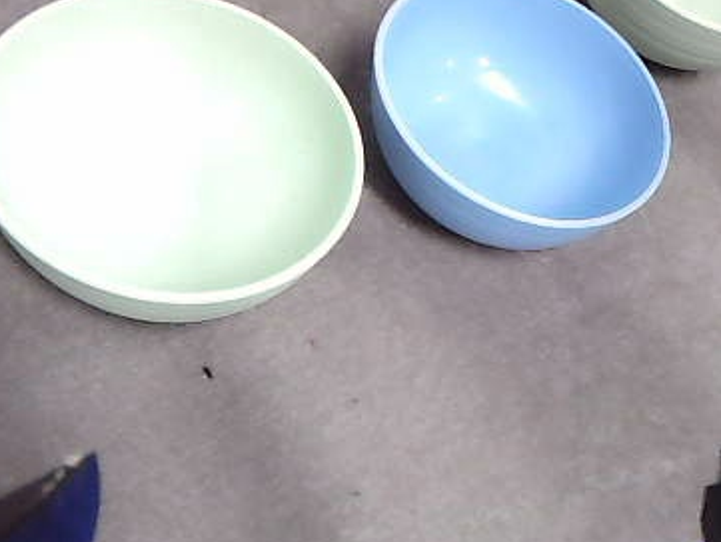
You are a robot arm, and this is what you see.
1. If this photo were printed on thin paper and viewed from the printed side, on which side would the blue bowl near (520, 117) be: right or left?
right
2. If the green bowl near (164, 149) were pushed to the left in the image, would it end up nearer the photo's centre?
no
